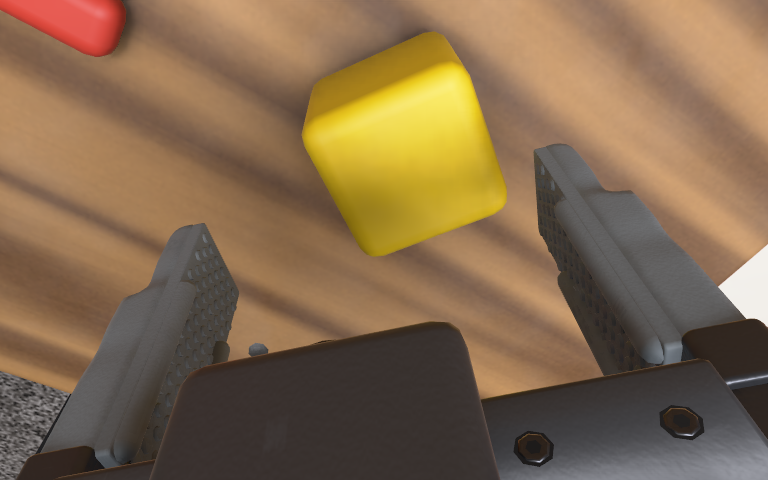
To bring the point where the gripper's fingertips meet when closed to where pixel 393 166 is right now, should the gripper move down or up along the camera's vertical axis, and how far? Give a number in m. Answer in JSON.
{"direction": "up", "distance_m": 0.021}

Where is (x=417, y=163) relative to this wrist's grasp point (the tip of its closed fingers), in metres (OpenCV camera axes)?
(0.014, -0.022, 0.021)

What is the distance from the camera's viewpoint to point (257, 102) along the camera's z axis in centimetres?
22.6

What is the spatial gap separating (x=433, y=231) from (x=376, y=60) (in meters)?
0.07

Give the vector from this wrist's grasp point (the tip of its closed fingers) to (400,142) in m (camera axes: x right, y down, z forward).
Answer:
(0.008, -0.028, 0.017)

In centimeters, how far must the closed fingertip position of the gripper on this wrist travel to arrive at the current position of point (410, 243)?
4.2

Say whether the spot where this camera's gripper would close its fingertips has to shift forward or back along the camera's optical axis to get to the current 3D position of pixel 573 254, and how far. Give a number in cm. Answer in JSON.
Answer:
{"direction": "back", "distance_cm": 3.3}

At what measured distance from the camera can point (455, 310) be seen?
29.4cm

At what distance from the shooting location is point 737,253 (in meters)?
0.28

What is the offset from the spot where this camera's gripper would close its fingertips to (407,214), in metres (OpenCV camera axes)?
(0.011, -0.005, 0.032)

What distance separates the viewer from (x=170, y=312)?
0.401ft

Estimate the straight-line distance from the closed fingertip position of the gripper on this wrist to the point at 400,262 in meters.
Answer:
0.12

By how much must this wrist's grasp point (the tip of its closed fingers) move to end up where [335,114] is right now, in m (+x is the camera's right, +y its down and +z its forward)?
(-0.013, -0.037, 0.015)

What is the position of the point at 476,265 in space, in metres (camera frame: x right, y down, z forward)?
(0.048, 0.013, 0.278)

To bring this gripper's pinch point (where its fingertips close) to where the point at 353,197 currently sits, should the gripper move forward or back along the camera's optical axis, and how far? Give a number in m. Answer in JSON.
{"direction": "forward", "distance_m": 0.027}

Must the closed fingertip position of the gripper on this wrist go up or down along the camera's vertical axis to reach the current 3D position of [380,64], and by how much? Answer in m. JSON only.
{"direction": "up", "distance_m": 0.060}

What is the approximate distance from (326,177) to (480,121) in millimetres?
55

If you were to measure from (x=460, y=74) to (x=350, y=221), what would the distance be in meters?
0.06

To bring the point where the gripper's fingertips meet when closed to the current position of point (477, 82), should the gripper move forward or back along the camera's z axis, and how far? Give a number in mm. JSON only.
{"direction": "forward", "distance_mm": 68}

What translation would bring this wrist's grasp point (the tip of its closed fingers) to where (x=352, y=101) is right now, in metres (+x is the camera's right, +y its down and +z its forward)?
(-0.008, -0.041, 0.016)
